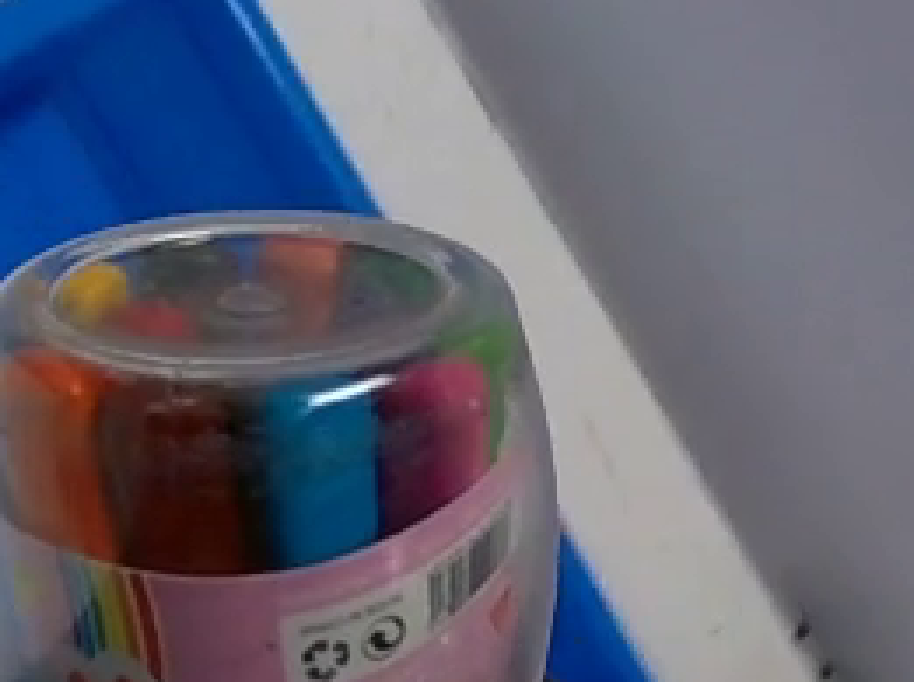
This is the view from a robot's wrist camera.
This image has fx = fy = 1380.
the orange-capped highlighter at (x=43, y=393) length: 1.5 centimeters
